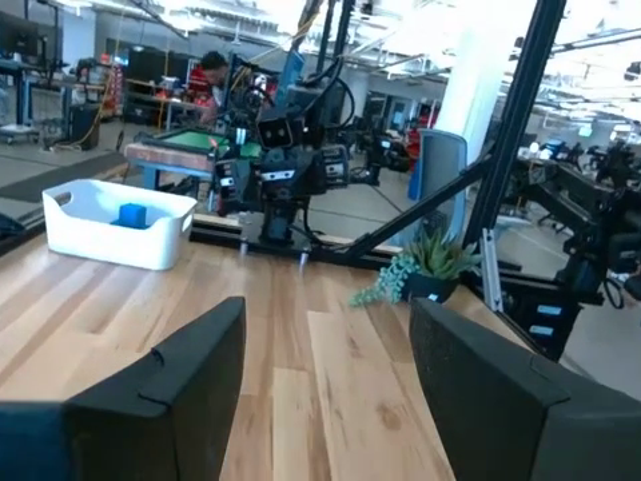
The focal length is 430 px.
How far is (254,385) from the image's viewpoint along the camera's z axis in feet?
1.341

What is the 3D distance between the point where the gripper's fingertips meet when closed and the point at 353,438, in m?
0.300

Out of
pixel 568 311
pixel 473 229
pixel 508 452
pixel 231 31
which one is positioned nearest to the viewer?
pixel 508 452

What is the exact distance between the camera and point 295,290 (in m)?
0.644

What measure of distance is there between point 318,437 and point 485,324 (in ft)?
1.306

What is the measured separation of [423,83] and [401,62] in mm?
312

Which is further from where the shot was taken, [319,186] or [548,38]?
[548,38]

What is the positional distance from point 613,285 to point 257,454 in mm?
834

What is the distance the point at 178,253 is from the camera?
2.081 ft

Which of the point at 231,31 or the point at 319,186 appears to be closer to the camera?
the point at 319,186

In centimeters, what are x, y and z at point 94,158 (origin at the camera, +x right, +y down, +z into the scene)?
(-243.6, -88.3, 450.9)

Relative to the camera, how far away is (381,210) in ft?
12.546

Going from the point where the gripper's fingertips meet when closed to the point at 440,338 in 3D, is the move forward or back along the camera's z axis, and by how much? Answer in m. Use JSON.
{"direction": "back", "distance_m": 0.018}

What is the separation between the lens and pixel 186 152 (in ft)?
5.950

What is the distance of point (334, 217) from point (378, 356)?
114.49 inches

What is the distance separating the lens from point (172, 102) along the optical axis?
165.36 inches

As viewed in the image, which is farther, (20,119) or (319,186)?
(20,119)

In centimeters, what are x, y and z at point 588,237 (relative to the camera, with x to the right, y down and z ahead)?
(50.7, -0.6, 84.4)

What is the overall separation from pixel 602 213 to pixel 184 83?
411.5 centimetres

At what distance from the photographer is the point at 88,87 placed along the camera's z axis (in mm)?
4180

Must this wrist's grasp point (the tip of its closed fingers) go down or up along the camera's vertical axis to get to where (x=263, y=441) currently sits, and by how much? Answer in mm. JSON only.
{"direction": "down", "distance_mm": 141}

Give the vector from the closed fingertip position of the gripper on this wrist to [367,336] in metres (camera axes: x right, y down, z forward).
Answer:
(0.056, 0.102, 0.445)

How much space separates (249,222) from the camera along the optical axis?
2.779 feet

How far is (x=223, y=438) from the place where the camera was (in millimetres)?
82

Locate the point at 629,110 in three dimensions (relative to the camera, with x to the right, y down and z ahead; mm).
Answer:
(2992, -1262, 4339)

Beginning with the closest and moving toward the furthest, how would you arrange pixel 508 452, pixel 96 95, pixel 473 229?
1. pixel 508 452
2. pixel 473 229
3. pixel 96 95

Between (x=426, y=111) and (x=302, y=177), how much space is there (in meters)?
4.099
